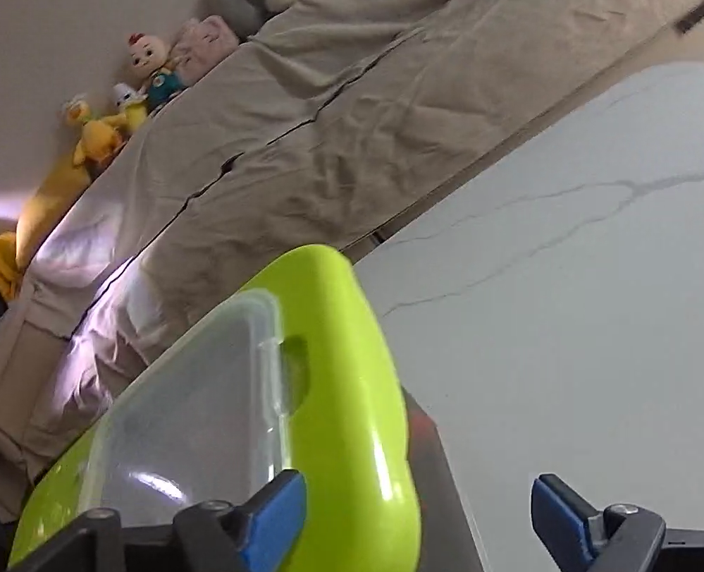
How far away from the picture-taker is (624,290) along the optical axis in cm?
32.9

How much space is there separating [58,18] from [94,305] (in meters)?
1.003

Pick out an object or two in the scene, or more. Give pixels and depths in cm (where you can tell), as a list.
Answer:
- beige cover (416, 75): 96.7 cm
- clear plastic lid (190, 422)
- green box (360, 450): 16.4 cm

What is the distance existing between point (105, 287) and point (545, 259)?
1.496 metres

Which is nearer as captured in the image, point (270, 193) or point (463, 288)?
point (463, 288)

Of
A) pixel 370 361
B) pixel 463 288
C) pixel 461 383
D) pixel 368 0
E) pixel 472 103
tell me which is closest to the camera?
pixel 370 361

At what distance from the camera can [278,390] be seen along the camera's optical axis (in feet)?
0.686

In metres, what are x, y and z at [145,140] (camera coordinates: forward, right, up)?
(1.495, -0.640, 0.463)

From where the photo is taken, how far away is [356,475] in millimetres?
156

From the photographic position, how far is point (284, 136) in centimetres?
132.9

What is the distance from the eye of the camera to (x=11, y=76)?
57.72 inches

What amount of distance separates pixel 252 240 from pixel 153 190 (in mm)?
707

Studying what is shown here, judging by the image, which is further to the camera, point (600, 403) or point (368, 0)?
point (368, 0)

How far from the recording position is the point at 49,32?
1.431 metres

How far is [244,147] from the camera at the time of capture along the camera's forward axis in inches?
58.96

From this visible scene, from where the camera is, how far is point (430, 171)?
968 millimetres

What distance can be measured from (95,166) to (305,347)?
5.412ft

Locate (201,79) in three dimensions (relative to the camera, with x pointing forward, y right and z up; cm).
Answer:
(148.7, -47.0, 64.2)
